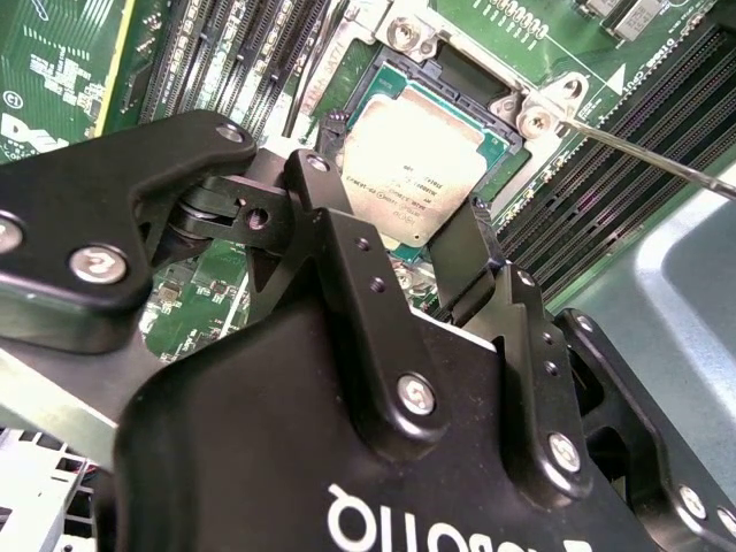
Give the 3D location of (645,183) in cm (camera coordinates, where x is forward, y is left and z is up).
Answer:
(15.0, -9.3, 3.0)

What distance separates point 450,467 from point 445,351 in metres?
0.025

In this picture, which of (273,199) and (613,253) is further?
(613,253)

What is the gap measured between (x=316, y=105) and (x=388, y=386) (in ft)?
0.313

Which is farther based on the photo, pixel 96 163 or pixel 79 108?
pixel 79 108

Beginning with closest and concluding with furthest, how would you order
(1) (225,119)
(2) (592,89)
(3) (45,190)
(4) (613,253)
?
(3) (45,190)
(1) (225,119)
(2) (592,89)
(4) (613,253)

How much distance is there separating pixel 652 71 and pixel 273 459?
144mm

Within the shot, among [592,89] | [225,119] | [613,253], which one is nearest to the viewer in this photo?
[225,119]

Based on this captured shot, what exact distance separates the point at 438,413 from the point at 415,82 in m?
0.095

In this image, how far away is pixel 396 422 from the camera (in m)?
0.062

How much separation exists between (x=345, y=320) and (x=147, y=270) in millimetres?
31

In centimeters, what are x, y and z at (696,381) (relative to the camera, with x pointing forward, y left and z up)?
(13.5, -9.9, -3.2)

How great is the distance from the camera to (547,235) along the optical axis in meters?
0.164

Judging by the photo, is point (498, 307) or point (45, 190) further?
point (498, 307)

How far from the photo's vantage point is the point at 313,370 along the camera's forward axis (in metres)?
0.071

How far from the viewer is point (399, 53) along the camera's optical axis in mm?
123

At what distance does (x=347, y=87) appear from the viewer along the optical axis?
0.426ft

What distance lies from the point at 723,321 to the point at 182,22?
0.176m

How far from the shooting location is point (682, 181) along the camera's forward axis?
14.8cm

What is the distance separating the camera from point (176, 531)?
47 mm

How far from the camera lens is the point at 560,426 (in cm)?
8.0

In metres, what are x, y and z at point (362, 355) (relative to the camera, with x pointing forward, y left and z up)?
(0.070, 0.000, -0.012)

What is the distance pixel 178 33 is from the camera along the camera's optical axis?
11.9 centimetres
